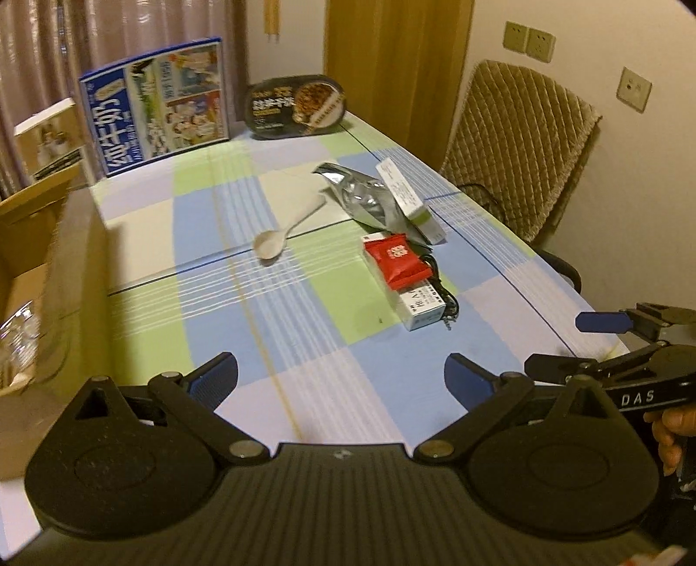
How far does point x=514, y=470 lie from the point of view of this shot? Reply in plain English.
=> The camera is separated from point x=514, y=470 by 0.048 m.
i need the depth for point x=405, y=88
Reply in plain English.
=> Point x=405, y=88 lies at roughly 0.843 m from the camera.
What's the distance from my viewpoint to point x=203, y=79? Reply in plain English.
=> The camera sees point x=203, y=79 at a depth of 0.489 m.
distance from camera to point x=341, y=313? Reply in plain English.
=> Relative to the camera, point x=341, y=313 sits at a depth of 0.331 m.
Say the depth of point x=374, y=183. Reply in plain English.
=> Point x=374, y=183 appears at a camera distance of 0.397 m.
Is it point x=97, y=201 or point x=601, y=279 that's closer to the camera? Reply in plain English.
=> In this photo, of point x=97, y=201 and point x=601, y=279, the one closer to the camera is point x=97, y=201.
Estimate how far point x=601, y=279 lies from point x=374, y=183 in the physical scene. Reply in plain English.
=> Measured point to point, point x=374, y=183 and point x=601, y=279 are 0.788 m apart.
